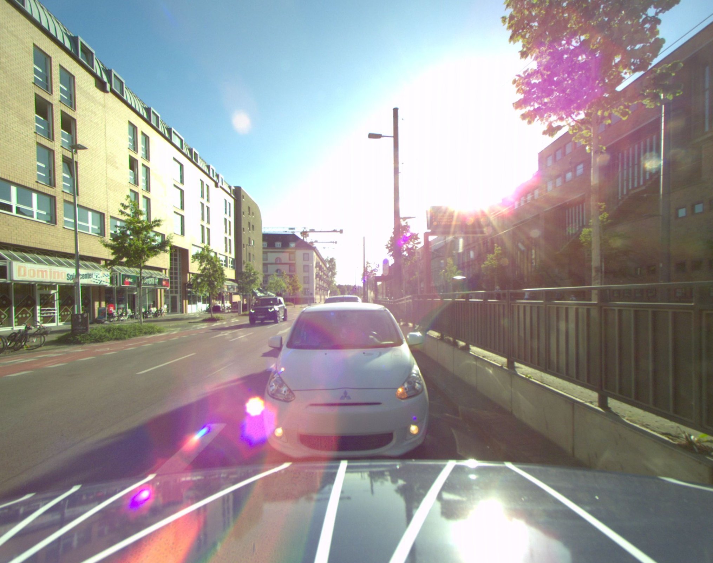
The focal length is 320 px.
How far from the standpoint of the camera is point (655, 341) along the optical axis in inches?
82.7

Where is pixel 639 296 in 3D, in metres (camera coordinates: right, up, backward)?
(26.22, -1.45, -30.76)

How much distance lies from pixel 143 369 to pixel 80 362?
3.26m

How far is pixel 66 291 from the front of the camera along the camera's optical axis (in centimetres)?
2030

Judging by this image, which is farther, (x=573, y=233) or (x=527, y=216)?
(x=527, y=216)

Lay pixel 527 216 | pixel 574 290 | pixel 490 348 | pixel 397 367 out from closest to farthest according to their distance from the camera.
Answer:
pixel 397 367, pixel 490 348, pixel 574 290, pixel 527 216

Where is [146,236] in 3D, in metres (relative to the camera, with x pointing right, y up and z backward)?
(-11.76, 2.51, -17.61)

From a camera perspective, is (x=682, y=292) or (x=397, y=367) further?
(x=682, y=292)

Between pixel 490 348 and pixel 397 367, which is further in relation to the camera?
pixel 490 348

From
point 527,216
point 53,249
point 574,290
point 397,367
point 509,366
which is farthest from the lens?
point 527,216

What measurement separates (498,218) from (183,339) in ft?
186

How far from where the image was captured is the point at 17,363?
31.2ft

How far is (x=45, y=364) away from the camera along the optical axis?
917 centimetres

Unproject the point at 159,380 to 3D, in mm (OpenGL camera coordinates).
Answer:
(-4398, -2214, -6817)

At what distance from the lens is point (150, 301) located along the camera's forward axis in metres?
29.9

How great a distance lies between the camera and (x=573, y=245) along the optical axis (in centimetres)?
4251

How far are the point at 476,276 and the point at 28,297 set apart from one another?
58.4 metres

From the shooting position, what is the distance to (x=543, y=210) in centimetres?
4536

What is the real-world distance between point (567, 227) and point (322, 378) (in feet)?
159

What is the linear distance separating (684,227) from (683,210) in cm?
231

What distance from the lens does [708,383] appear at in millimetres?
1781

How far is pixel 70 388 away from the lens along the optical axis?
20.8 feet

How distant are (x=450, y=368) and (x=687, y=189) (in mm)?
33310
